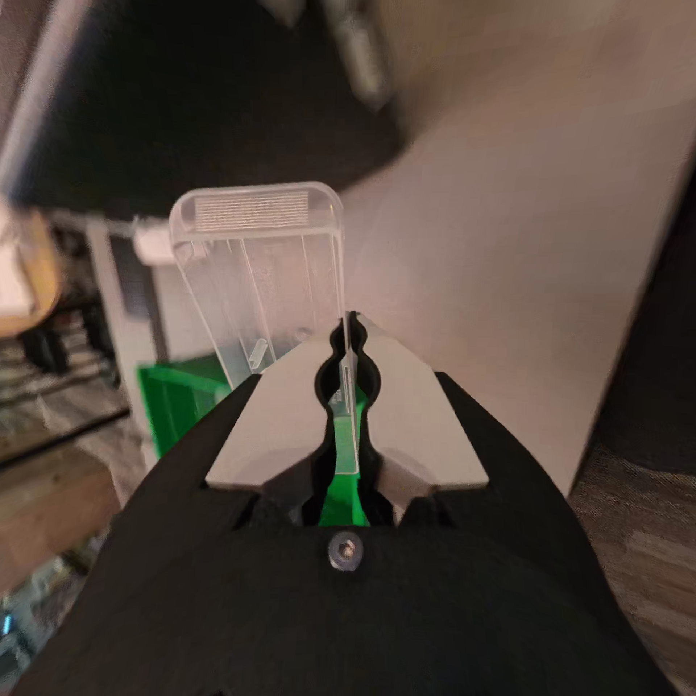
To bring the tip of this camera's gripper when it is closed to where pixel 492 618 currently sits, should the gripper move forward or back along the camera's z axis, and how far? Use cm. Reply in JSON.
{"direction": "back", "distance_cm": 11.0}

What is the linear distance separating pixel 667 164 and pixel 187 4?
0.858 feet

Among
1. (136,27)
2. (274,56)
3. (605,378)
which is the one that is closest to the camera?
(136,27)

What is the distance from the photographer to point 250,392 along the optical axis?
0.087 metres

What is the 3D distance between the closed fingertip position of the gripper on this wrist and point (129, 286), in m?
0.522

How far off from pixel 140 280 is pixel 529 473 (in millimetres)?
585

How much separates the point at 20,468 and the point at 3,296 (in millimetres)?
3737

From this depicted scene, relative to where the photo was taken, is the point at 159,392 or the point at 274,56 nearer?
the point at 274,56

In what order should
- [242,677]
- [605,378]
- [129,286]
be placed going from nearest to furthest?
[242,677] < [605,378] < [129,286]

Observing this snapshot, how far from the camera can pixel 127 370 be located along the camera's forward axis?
595 millimetres

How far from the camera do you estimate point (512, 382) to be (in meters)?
0.258

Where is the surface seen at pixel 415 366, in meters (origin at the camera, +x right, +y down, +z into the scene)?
(0.023, 0.006, 0.098)

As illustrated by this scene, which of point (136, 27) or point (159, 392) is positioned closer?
point (136, 27)

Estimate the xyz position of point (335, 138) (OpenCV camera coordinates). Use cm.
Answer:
(-0.8, -13.9, 19.3)

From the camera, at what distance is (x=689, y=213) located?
182 mm

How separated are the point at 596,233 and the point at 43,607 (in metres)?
5.977

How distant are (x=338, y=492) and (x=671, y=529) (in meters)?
1.075

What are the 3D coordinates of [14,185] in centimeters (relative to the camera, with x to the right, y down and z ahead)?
(-16.4, -8.0, 14.4)

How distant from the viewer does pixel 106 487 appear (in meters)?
2.671

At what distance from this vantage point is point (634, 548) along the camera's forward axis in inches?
34.85

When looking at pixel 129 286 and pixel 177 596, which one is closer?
pixel 177 596

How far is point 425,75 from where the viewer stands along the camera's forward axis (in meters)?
0.224

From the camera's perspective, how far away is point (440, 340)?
0.908ft

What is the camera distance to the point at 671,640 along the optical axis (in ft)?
2.948

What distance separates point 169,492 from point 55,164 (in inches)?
6.77

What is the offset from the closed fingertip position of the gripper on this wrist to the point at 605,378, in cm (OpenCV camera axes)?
(19.8, 3.9, 7.3)

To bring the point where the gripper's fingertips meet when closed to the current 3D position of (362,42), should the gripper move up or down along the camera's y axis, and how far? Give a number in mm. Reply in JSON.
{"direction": "up", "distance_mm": 186}
